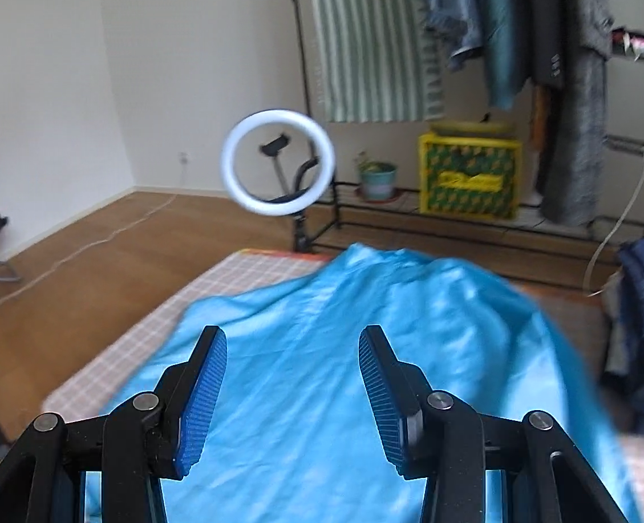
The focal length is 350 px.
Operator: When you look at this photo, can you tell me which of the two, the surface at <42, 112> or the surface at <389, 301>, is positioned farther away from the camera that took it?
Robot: The surface at <42, 112>.
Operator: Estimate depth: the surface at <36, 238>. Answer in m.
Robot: Approximately 1.83 metres.
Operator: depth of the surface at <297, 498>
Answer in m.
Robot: Approximately 0.34 metres.
